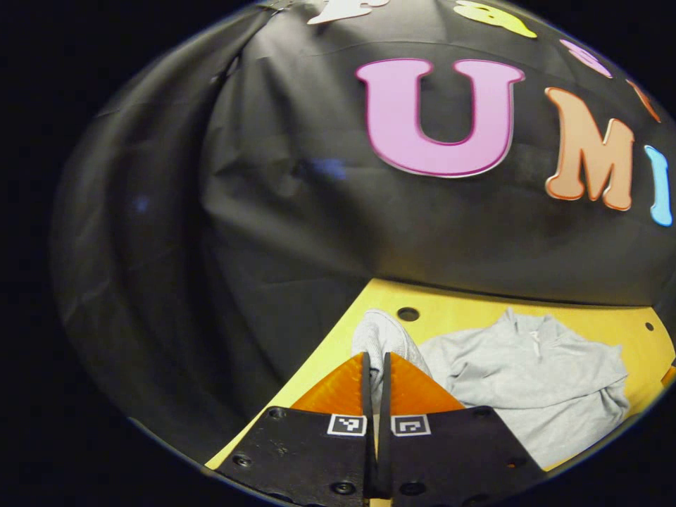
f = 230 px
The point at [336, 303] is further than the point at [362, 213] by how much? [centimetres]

14.6

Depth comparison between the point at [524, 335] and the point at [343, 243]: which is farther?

point at [343, 243]

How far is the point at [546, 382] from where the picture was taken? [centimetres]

18.2

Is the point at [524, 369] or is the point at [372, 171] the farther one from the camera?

point at [372, 171]

